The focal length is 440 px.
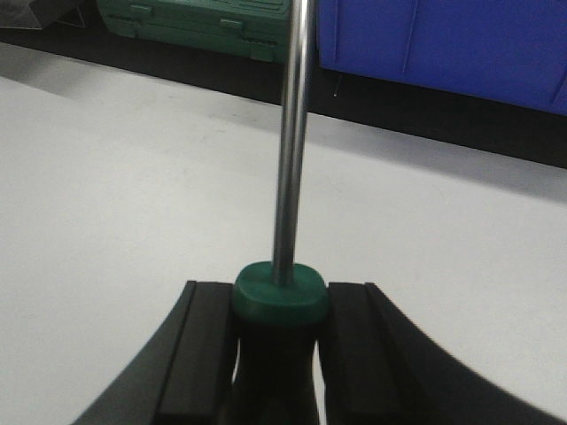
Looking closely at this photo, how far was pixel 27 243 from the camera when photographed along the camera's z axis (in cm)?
52.1

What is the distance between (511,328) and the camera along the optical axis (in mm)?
436

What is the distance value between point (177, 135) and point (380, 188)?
0.30 meters

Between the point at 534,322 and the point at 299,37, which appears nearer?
the point at 299,37

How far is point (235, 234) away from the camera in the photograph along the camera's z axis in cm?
52.0

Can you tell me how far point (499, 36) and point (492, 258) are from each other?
0.858 feet

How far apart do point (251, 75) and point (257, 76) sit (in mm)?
10

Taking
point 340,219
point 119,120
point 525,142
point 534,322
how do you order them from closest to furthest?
point 534,322
point 340,219
point 525,142
point 119,120

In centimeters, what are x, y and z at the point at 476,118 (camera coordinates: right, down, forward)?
(25.8, -11.0, 60.3)

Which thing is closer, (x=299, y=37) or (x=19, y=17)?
(x=299, y=37)

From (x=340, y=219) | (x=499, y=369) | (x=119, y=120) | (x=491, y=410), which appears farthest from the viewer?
(x=119, y=120)

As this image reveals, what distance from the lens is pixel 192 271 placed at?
48.9cm

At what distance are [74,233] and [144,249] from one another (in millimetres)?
92

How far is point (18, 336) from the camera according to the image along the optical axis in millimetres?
447

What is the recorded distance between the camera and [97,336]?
44.4 centimetres

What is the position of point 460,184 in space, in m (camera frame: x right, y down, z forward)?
(0.220, -0.018, 0.560)

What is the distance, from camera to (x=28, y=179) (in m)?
0.59

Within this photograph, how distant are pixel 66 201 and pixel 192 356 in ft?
1.79

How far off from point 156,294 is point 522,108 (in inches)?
20.37

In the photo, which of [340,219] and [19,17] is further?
[19,17]

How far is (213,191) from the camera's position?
566mm

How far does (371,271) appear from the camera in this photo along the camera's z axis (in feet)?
1.58

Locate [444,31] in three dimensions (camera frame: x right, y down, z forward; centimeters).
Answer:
(19.5, -20.7, 54.9)
